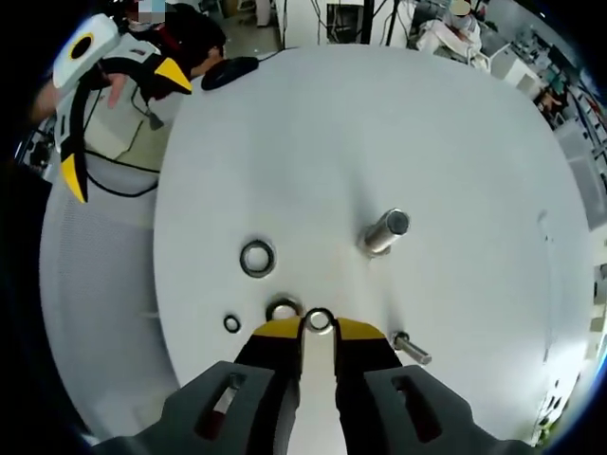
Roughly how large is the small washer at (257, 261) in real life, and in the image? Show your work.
True span ≈ 3.5 cm
Opposite edges: (257, 240), (257, 278)
Span in pixels = 278 - 240 = 38 px
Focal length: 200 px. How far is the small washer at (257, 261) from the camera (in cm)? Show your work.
Depth = focal length × true span / span in pixels = 200 × 3.5 / 38 = 18.4 cm
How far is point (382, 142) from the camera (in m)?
0.206
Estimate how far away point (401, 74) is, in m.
0.249
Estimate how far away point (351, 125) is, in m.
0.214
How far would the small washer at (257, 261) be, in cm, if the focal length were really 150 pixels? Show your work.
Depth = focal length × true span / span in pixels = 150 × 3.5 / 38 = 13.8 cm
